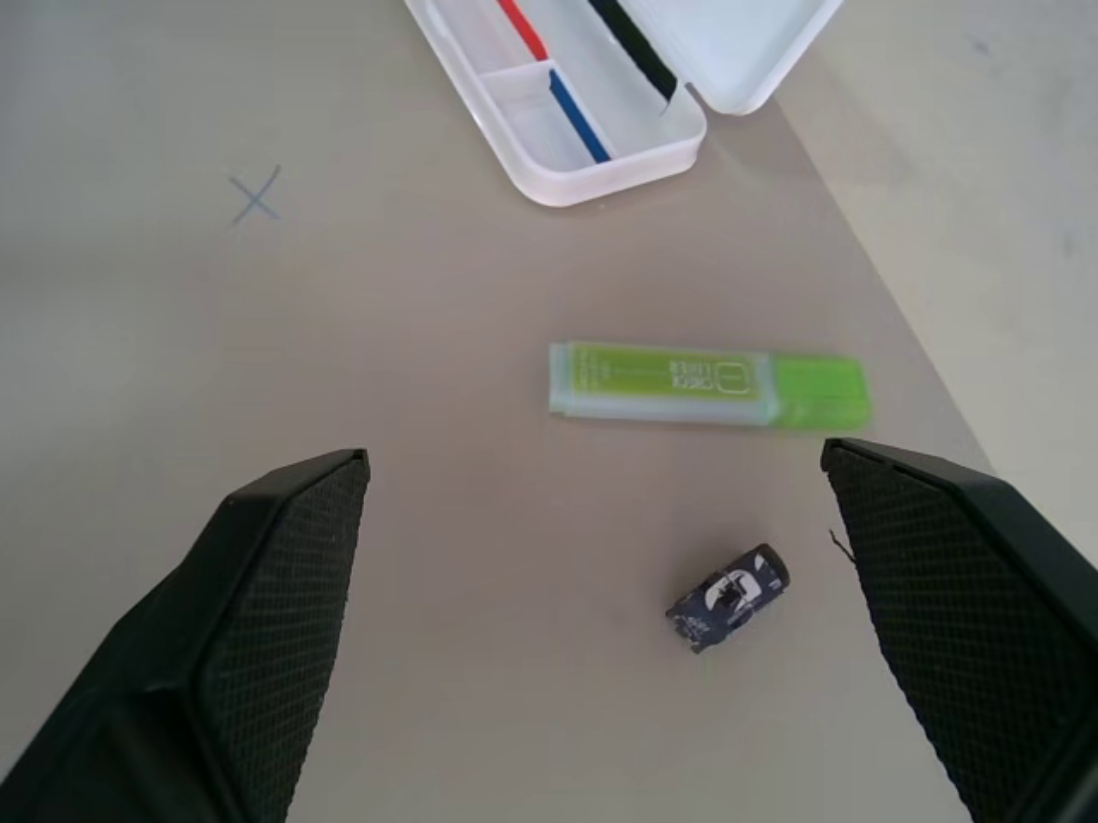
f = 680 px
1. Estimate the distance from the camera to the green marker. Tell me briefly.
Close to 25.0 cm.
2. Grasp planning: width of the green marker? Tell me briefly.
Somewhere near 2.7 cm.
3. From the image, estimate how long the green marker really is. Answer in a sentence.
It's about 12.5 cm long.
